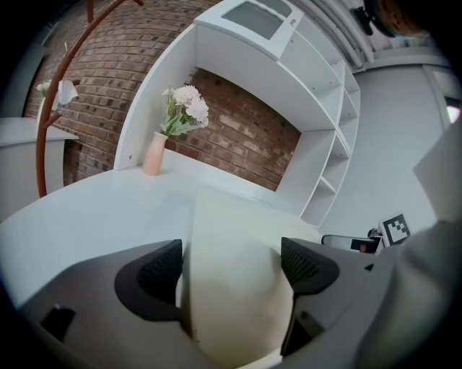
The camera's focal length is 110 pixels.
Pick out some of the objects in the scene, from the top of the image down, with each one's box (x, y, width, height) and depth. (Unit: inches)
1. white flower bouquet: [161, 86, 48, 50]; 9.9 in
2. pink vase: [143, 132, 25, 44]; 11.3 in

